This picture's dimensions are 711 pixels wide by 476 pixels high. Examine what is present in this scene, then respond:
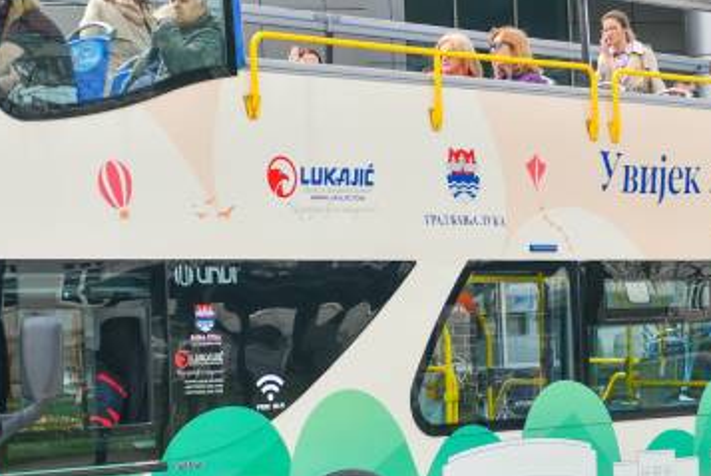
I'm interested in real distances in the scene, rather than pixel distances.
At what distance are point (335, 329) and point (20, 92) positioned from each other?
2.18 metres

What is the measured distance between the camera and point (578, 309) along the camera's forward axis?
11.4 meters

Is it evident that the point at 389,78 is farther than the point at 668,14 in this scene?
No

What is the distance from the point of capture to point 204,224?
9.42m

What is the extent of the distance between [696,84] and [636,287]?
5.79 feet

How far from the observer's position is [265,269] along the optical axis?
9.69 metres

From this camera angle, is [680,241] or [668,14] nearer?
[680,241]

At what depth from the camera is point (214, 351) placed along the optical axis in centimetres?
936

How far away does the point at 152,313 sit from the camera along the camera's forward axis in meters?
9.14

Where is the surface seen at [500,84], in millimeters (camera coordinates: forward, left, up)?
(11229, -834, 879)

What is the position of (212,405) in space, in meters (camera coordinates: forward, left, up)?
(9.33, 0.68, -0.80)

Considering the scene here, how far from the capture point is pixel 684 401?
473 inches

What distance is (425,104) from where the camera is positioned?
10.7 metres

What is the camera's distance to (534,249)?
11163 mm

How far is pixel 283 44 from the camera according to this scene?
1086cm

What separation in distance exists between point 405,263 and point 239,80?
1383mm

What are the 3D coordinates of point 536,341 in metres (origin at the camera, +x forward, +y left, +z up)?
(11.10, -1.03, -0.59)

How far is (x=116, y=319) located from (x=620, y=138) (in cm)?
408

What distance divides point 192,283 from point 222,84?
105 cm

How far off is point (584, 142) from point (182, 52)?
10.0 ft

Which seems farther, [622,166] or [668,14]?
[668,14]
